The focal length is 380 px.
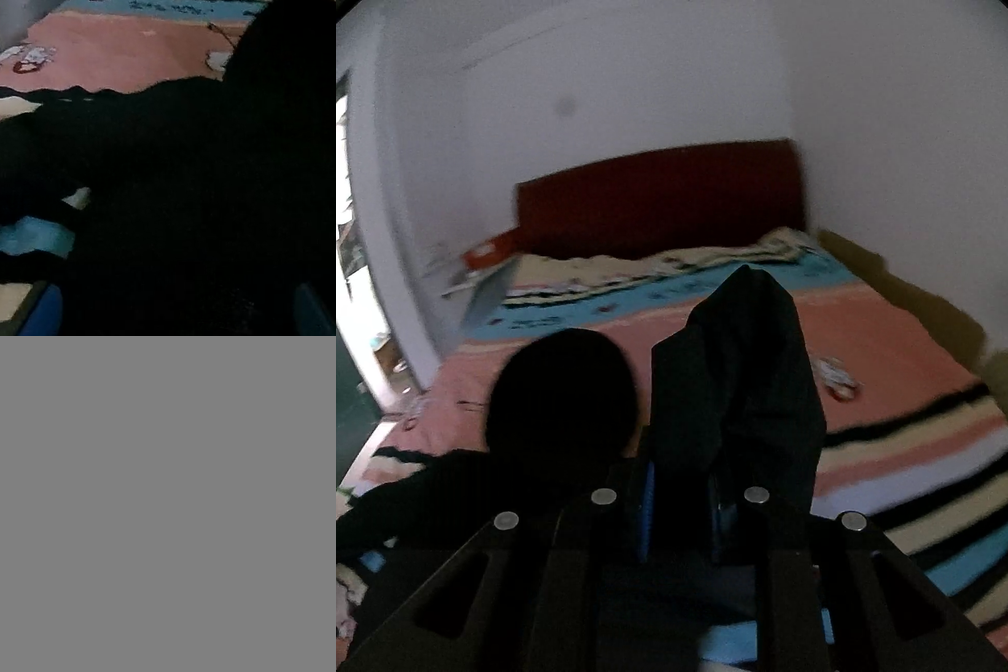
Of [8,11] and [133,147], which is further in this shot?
[8,11]

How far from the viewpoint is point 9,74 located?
2.054ft

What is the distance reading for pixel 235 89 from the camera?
495 mm

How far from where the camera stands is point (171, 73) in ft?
2.16

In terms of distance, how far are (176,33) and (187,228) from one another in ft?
2.19

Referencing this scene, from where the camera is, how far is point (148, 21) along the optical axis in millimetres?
930

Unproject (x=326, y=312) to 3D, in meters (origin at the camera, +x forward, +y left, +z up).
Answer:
(0.092, -0.043, -0.039)

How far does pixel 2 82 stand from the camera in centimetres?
60.1

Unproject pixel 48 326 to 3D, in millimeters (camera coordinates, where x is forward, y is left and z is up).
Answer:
(101, 36, -46)

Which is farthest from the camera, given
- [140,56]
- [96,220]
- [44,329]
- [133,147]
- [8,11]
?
[8,11]

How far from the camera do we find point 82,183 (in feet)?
1.18

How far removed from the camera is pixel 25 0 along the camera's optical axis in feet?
4.30

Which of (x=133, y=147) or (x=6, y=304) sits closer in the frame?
(x=6, y=304)

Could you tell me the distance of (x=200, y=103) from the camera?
0.45 m

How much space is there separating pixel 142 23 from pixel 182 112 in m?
0.58

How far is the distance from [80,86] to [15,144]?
0.773 feet

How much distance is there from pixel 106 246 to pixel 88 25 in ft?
2.48

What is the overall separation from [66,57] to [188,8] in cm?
55.1

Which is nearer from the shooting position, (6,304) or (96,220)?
(6,304)

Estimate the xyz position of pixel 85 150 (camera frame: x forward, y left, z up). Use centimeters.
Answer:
(35.7, 8.0, 1.7)

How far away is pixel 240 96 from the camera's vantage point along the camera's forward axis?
1.575 ft

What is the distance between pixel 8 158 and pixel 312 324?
31.6cm

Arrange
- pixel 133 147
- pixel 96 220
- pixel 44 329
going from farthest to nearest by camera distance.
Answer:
1. pixel 133 147
2. pixel 96 220
3. pixel 44 329
